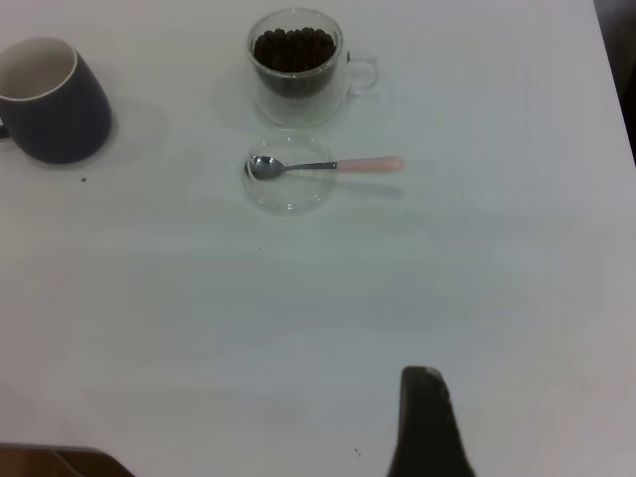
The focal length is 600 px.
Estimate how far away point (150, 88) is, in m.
0.620
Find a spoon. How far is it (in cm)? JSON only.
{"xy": [265, 168], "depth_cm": 56.9}
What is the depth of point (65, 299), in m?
0.509
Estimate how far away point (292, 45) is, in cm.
55.5
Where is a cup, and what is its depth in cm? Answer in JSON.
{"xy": [54, 103], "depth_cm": 51.3}
